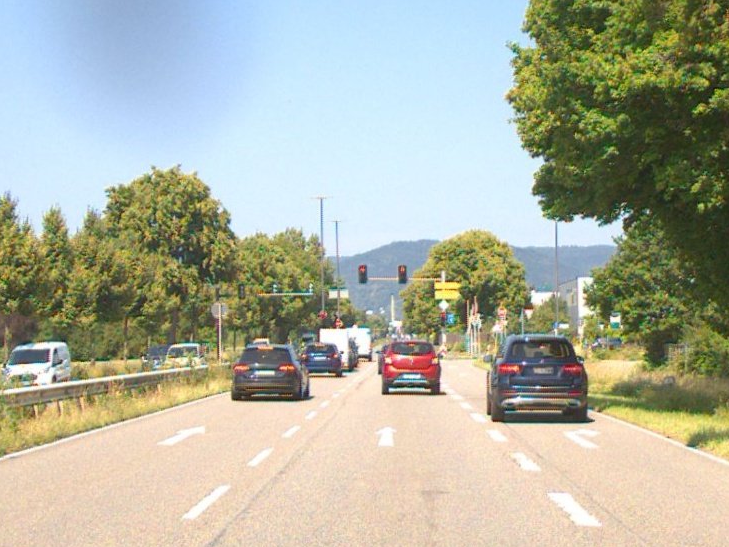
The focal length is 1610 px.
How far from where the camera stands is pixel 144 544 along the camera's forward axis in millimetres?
12204

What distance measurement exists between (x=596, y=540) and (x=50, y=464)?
9613mm

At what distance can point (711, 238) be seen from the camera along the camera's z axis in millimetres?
33687

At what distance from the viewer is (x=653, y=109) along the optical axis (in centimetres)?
3499

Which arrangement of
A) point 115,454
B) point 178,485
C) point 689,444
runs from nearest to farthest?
1. point 178,485
2. point 115,454
3. point 689,444

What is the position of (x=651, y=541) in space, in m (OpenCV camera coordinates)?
(2.24, 1.99, 12.45)

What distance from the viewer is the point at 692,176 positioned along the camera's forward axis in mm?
30659

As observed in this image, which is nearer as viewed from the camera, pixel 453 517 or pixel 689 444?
pixel 453 517

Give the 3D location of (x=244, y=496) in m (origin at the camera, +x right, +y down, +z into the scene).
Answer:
(-1.18, 2.10, 15.90)

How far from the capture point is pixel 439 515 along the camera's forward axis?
47.3 feet

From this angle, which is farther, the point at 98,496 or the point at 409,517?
the point at 98,496

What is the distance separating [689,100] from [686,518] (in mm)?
17999

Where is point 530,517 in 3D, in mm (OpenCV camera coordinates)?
(1474, 2061, 14203)

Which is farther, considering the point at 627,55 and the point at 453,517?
the point at 627,55

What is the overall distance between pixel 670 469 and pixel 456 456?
11.4ft

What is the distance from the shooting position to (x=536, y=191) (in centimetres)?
3649

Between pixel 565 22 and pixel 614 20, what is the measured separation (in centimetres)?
136

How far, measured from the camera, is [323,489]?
16.6 metres

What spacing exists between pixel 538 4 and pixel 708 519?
2129 cm

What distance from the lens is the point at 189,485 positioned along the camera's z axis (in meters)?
17.2

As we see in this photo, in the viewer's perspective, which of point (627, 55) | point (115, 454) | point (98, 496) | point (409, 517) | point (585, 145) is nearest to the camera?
point (409, 517)

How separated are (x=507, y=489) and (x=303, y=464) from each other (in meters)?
3.99

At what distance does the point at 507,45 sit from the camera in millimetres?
35417
